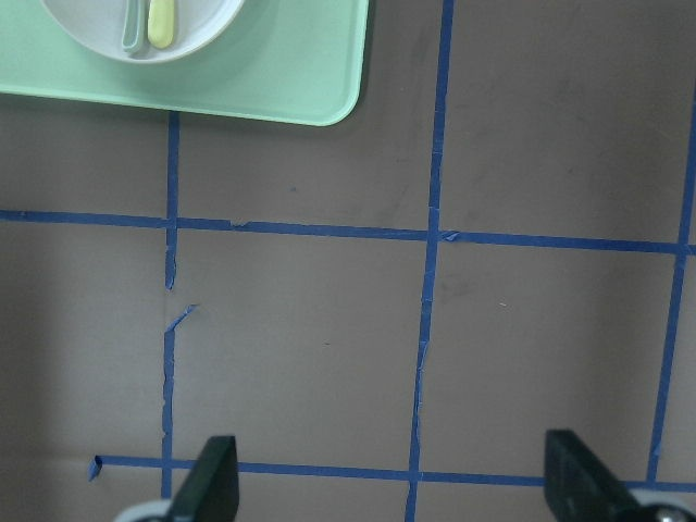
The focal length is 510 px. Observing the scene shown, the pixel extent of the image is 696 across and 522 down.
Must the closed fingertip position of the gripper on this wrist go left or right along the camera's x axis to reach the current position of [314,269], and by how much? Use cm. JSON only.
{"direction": "left", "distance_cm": 4.5}

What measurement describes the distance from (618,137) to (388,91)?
21.5 cm

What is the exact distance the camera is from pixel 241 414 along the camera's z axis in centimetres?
48.9

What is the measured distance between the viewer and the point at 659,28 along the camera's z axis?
45.1 centimetres

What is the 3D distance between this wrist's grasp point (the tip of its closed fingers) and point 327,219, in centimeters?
32.6

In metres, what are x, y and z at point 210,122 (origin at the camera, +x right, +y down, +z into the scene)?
(-0.126, -0.128, 0.459)

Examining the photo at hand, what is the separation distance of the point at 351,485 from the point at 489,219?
292mm

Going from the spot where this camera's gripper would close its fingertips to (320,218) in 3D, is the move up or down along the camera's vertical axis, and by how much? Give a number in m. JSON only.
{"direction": "up", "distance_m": 0.100}

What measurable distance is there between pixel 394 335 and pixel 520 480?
194mm

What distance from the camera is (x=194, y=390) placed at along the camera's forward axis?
0.486m

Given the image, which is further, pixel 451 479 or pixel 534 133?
pixel 451 479

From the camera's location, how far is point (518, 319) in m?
0.481

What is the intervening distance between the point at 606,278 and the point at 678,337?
9.3 cm

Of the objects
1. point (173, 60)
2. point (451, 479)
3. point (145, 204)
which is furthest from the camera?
point (451, 479)

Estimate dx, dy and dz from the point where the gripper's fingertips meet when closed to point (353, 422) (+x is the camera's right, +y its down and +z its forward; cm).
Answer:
(-0.8, 9.7, 33.0)

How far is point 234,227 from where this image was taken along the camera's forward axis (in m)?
0.470

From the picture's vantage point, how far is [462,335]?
0.482m

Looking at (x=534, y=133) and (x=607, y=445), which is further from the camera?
(x=607, y=445)

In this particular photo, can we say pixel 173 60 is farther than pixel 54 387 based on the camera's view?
No

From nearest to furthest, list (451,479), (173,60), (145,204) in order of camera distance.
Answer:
(173,60), (145,204), (451,479)

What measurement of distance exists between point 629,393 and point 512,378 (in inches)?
4.54

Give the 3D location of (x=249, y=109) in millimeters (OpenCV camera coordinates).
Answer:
(-90, -139, 455)

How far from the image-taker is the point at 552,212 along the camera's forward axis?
47.0 cm

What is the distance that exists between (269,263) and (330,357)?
0.106 m

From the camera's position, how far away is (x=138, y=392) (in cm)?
48.6

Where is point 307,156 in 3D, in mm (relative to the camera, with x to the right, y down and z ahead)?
(-39, -98, 463)

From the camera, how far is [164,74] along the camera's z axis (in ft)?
1.484
